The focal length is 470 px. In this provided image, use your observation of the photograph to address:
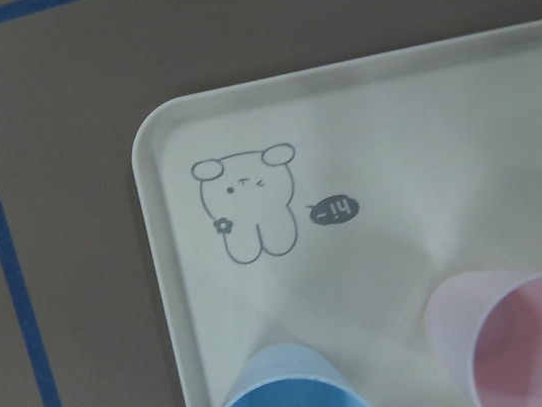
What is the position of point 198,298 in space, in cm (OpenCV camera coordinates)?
(-4.1, 5.4, 26.8)

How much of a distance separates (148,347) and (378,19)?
0.231 metres

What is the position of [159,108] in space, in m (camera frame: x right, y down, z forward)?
(-0.062, -0.053, 0.260)

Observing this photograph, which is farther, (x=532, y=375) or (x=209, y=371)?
(x=209, y=371)

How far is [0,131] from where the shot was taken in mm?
270

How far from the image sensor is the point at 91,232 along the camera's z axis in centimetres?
26.9

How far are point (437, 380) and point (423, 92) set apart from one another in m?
0.164

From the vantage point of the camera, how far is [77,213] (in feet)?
0.884

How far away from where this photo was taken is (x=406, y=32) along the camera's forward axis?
0.273 metres

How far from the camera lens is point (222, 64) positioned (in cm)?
27.2

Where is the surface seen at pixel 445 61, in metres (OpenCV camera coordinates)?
(0.100, -0.082, 0.271)

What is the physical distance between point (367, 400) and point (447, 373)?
0.156ft

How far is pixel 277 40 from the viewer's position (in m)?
0.273

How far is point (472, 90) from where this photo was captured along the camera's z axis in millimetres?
271

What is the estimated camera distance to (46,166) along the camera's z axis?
0.885 ft

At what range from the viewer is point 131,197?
0.884 feet

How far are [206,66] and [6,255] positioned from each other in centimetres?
15.9

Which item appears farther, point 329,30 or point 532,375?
point 329,30

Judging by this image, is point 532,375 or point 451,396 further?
point 451,396

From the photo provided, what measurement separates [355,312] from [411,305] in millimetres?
32

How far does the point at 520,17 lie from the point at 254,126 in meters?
0.167
